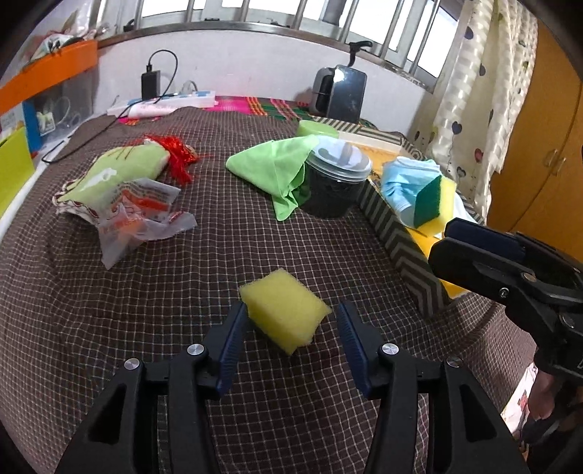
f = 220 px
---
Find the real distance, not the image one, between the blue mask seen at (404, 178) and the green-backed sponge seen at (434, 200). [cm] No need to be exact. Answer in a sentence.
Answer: That's roughly 6 centimeters.
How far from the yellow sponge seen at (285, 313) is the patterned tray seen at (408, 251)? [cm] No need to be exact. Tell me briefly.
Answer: Just about 12 centimeters.
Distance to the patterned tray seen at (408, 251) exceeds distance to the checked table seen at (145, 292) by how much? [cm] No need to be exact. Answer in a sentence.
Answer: Depth difference is 5 centimeters.
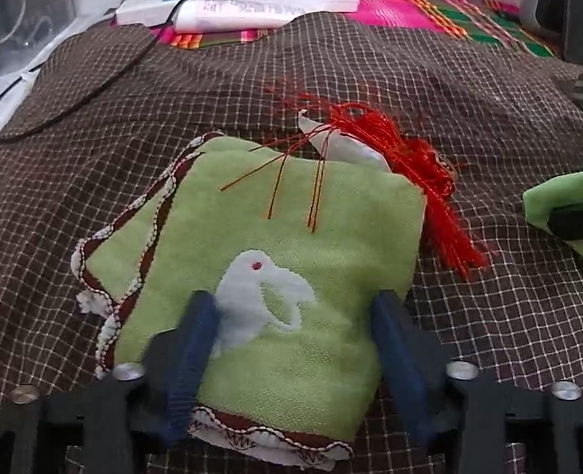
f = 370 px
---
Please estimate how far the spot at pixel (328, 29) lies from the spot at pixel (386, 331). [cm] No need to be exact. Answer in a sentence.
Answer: My estimate is 25 centimeters.
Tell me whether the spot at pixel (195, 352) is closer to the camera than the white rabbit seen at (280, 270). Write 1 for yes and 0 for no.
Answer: 1
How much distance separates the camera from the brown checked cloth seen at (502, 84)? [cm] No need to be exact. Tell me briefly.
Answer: 23 centimeters.
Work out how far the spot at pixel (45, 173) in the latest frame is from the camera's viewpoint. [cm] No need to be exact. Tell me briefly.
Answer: 18 centimeters from the camera.
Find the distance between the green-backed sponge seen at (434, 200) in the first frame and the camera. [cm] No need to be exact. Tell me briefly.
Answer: Roughly 20 centimeters.
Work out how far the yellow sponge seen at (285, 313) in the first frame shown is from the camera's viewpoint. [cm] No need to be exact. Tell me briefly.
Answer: 11 centimeters or so.
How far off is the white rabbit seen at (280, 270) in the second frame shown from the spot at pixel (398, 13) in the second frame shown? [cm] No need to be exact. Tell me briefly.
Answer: Somewhere around 36 centimeters.
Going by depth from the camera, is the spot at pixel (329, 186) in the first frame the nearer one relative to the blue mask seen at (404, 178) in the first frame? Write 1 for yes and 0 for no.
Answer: 1
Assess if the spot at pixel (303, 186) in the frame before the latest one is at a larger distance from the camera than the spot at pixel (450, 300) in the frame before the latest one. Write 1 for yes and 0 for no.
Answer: 1
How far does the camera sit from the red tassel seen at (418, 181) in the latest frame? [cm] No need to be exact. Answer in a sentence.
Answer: The red tassel seen at (418, 181) in the latest frame sits about 14 centimeters away.
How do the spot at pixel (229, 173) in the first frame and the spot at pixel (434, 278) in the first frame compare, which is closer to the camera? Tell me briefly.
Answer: the spot at pixel (434, 278) in the first frame
